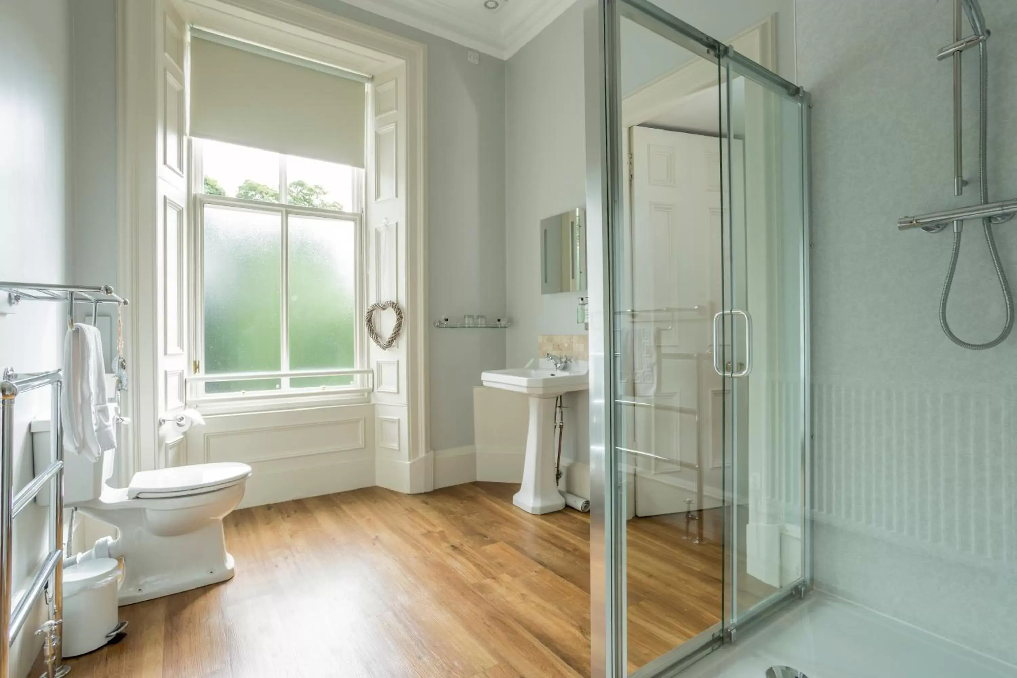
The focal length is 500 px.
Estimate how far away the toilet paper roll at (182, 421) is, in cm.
274.0
